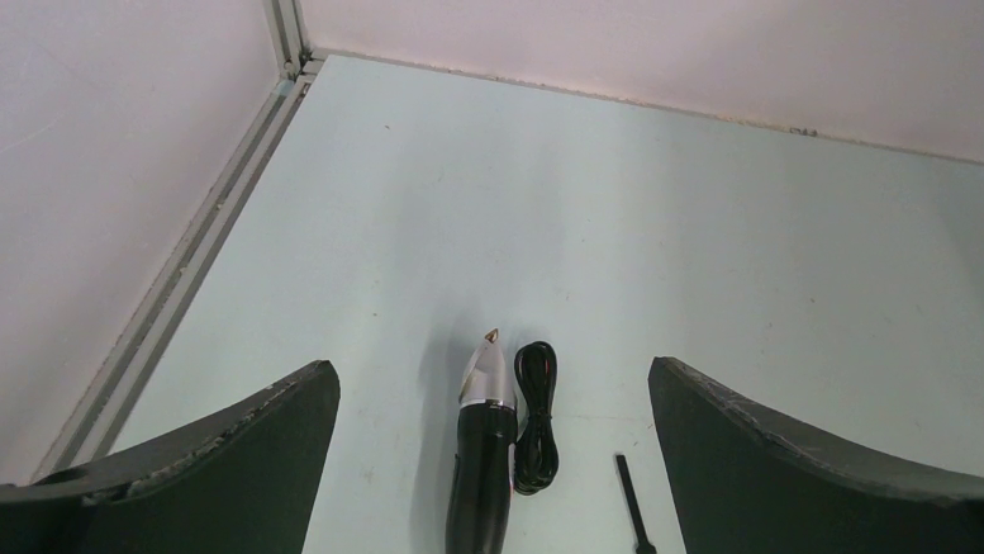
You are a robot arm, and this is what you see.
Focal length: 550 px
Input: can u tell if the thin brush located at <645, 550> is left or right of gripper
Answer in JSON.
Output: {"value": "right"}
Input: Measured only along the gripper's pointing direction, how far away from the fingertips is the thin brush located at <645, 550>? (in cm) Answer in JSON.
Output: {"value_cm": 2.4}
